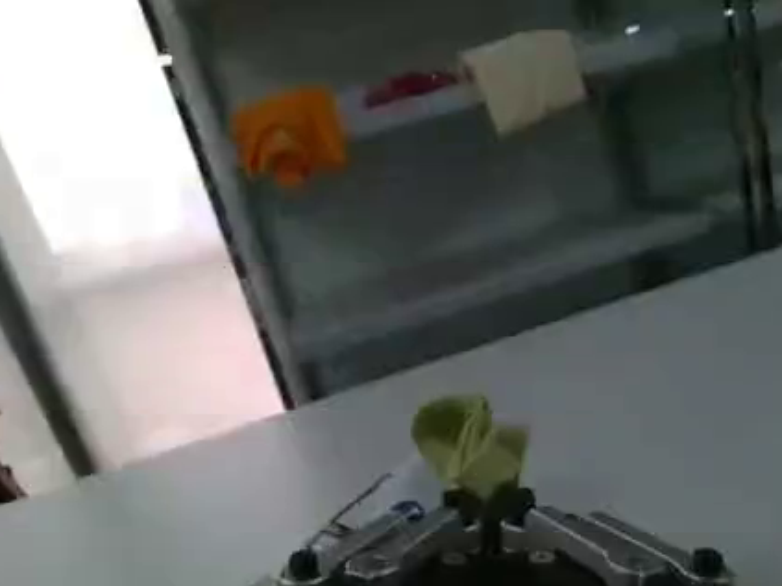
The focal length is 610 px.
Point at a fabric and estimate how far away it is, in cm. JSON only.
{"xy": [524, 67], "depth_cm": 111.8}
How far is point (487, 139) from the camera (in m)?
1.494
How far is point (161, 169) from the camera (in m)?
1.548
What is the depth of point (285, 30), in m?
1.376
